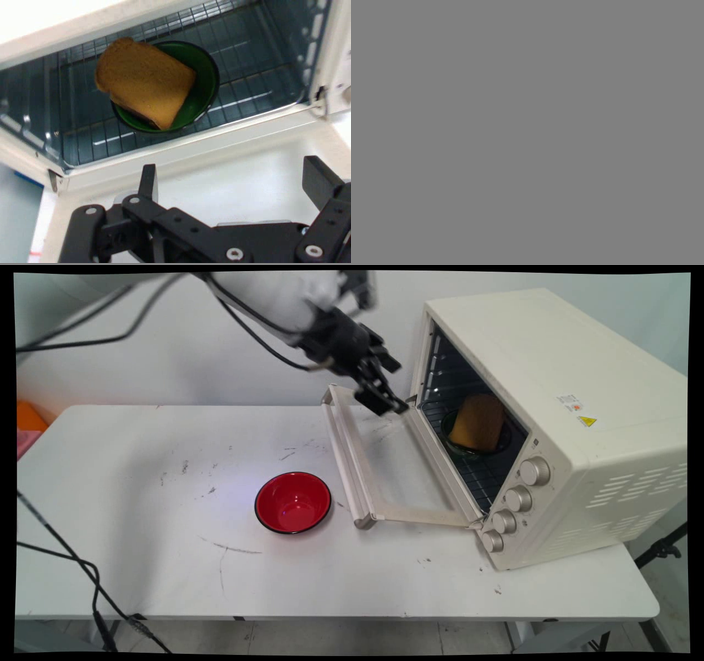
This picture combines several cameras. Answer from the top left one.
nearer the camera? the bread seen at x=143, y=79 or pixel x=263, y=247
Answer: Pixel x=263, y=247 is in front.
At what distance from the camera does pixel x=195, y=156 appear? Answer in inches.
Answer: Roughly 19.9in from the viewpoint.
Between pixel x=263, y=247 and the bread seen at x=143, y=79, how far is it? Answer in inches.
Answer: It comes to 16.4in.
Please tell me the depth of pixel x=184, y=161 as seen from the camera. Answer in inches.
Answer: Pixel x=184, y=161 sits about 20.0in away.
